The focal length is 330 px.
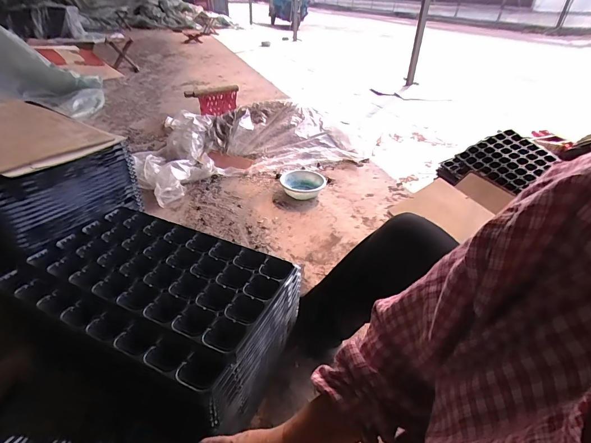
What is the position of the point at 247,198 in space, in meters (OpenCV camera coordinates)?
(-0.207, -0.102, 1.422)

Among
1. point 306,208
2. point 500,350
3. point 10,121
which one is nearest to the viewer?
point 500,350

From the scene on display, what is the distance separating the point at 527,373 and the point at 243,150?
63.85 inches

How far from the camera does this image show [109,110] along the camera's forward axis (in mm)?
2402

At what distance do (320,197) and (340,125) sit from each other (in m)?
0.76

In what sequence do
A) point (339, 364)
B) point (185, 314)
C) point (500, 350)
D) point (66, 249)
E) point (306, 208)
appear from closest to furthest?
point (500, 350), point (339, 364), point (185, 314), point (66, 249), point (306, 208)

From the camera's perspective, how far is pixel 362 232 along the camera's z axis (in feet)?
4.11

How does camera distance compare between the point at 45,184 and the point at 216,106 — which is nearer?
the point at 45,184

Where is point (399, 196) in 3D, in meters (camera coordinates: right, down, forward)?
(0.472, -0.114, 1.487)

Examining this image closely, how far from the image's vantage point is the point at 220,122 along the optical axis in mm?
1813

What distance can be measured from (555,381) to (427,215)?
1.19 metres

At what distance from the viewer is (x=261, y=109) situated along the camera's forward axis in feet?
6.07

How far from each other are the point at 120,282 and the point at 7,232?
335 millimetres

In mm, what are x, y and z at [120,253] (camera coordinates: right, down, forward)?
(-365, 66, 684)

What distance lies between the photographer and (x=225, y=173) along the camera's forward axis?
1572 mm

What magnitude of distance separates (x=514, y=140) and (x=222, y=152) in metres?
1.34

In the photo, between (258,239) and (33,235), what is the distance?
0.65 m

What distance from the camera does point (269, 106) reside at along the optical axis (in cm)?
185.9

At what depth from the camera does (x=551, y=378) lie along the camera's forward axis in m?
0.18

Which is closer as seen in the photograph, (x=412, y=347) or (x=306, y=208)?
(x=412, y=347)

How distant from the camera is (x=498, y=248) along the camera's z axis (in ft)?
0.62

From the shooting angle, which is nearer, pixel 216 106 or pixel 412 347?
pixel 412 347

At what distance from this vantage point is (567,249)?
18.5 centimetres
